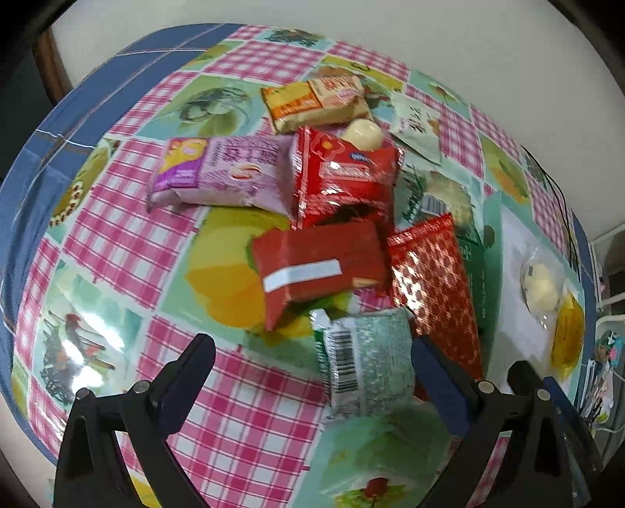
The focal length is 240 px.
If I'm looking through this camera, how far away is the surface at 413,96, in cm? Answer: 24.0 centimetres
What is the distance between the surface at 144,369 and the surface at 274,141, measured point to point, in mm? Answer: 173 millimetres
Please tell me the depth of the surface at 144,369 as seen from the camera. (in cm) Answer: 11.8 centimetres
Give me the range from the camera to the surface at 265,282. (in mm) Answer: 136 millimetres
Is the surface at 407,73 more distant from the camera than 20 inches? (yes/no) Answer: No
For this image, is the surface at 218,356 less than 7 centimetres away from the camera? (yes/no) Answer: No
